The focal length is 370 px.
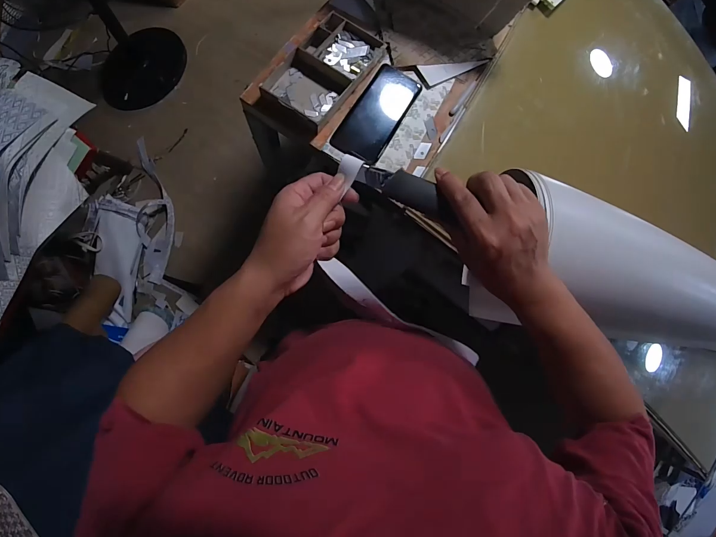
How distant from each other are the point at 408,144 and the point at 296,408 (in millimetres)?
400

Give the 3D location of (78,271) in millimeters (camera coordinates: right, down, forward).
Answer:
(-1060, 35, 1103)

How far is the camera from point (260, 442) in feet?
0.770

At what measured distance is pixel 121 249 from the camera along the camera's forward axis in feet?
3.918

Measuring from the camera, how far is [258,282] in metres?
0.315

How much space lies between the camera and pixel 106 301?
1.107 metres

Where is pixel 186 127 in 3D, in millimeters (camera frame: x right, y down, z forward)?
(-693, -566, 1289)

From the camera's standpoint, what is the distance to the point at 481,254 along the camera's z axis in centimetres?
29.9

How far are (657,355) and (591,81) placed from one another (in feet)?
10.072

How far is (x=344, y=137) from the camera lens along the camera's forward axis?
50.7cm

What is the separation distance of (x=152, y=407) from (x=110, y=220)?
1.200 meters

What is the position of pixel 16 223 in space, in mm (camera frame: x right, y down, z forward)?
(-671, -71, 483)

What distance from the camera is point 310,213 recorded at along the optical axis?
31.2 cm

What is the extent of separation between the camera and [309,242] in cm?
31.6

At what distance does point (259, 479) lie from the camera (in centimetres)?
20.3
